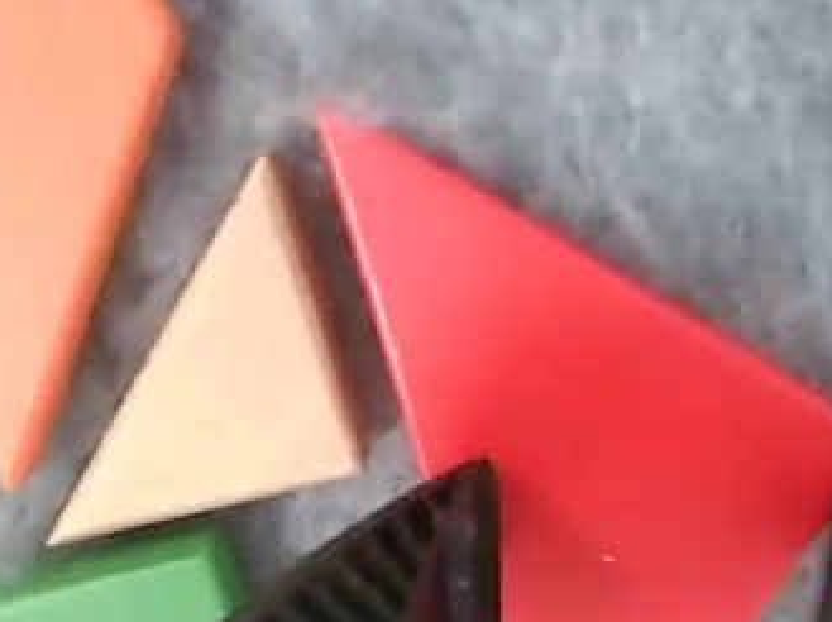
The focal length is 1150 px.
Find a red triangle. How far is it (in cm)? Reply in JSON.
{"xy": [668, 469], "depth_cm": 12.1}
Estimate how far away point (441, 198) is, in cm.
11.6
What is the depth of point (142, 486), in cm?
11.9
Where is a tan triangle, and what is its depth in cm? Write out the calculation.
Pixel: (236, 413)
Opposite edges: (155, 348), (361, 460)
Apparent span = sqrt((361 - 155)^2 + (460 - 348)^2) = 234 px
True span ≈ 2.4 cm
Depth = focal length * true span / apparent span = 1150 * 2.4 / 234 = 11.8 cm
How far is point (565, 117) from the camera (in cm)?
12.0
